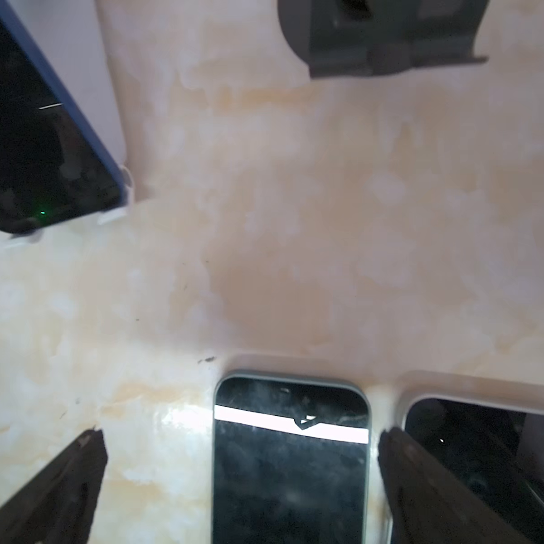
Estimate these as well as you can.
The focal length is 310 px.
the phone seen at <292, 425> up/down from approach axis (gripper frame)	down: 1.4 inches
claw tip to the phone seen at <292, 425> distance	2.2 inches
